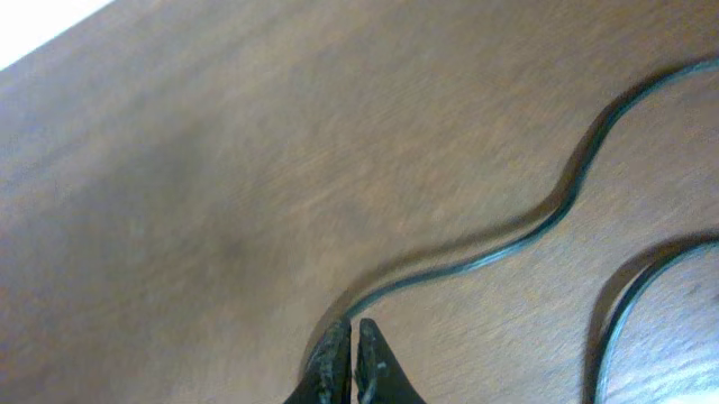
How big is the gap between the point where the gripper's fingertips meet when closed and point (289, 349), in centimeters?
13.1

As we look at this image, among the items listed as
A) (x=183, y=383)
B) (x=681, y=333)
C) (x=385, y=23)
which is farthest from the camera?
(x=385, y=23)

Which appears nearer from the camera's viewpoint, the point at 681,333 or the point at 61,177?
the point at 681,333

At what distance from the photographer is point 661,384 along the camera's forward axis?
17.0 centimetres

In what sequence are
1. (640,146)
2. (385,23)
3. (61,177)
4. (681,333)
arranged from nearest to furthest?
(681,333) → (640,146) → (385,23) → (61,177)

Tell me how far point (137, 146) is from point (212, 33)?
0.328ft

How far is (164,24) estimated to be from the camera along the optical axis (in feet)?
0.921

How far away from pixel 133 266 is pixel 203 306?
61 mm

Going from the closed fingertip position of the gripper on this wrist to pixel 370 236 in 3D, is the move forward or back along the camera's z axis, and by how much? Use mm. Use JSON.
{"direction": "forward", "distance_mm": 118}

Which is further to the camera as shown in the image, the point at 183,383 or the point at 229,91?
the point at 229,91

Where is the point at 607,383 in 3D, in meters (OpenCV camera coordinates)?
(0.121, 0.088, 0.174)

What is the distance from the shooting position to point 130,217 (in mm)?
250

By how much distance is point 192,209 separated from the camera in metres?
0.241

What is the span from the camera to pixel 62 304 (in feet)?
0.810

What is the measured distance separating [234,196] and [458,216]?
141 mm

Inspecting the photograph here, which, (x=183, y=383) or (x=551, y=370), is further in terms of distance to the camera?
(x=183, y=383)

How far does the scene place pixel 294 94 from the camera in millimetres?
244

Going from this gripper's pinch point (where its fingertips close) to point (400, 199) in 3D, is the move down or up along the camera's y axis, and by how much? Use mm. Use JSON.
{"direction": "up", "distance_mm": 36}

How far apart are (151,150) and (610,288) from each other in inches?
11.65

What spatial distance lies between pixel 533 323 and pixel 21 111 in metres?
0.400

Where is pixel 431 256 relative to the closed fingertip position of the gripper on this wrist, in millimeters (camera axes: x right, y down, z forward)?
(42, -4, 109)

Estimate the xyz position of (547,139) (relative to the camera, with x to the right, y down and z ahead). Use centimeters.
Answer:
(10.7, -3.5, 20.4)

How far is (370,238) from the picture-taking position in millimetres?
213

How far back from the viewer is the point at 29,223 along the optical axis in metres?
0.267

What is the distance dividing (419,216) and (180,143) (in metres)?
0.173

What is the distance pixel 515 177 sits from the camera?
0.203 metres

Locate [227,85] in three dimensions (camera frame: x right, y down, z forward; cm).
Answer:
(-9.1, -8.2, 25.6)
